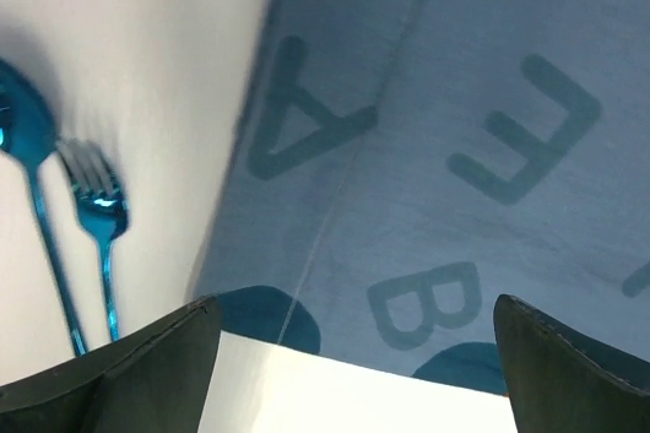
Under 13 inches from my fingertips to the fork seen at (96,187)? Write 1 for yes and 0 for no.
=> 1
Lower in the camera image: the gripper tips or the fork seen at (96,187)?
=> the gripper tips
